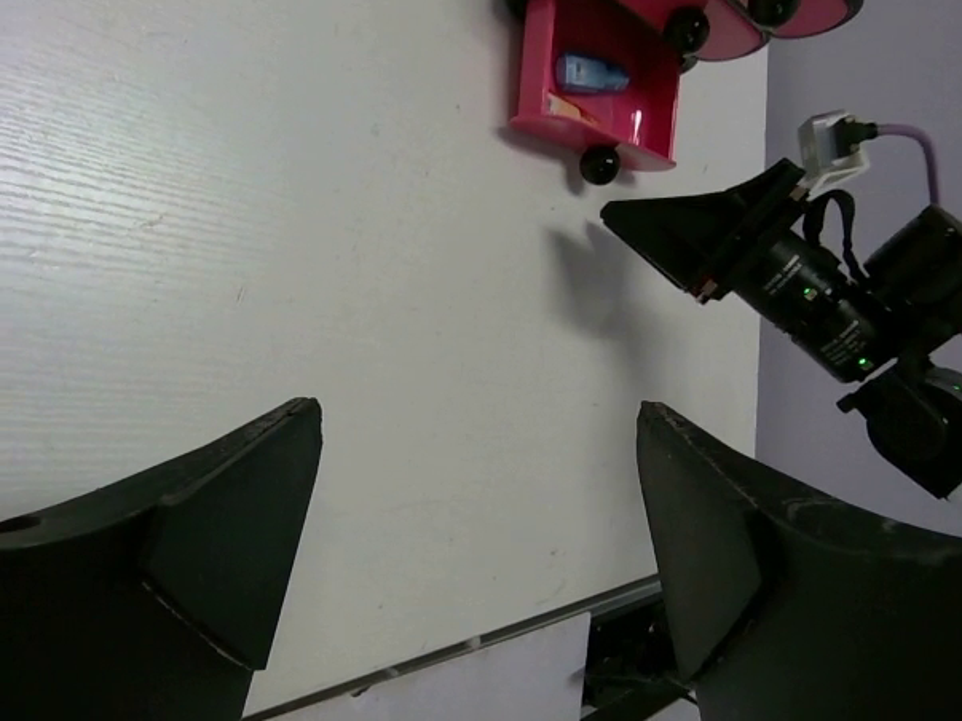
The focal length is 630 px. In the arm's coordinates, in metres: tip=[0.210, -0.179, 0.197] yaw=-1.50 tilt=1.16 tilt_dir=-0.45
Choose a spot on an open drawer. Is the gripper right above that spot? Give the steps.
Open drawer: at (535, 66)
Where the gripper would land: (166, 390)
Gap right in the picture: about 0.208 m
Gap up in the picture: about 0.207 m
Picture right, in the arm's axes = (cos(yaw), sin(yaw)) = (cos(-1.50), sin(-1.50)) = (0.071, -0.997)
Picture up, in the arm's axes = (-sin(yaw), cos(yaw)) = (0.997, 0.071)
Move = gap right * picture right + gap up * picture up = 0.208 * (0.071, -0.997) + 0.207 * (0.997, 0.071) = (0.221, -0.193) m
New position = tip + move = (0.210, -0.179) + (0.221, -0.193) = (0.431, -0.372) m
Distance to move = sqrt(0.221^2 + (-0.193)^2) = 0.293 m
Lined up (within 0.02 m)? 0.293 >= 0.02, so no
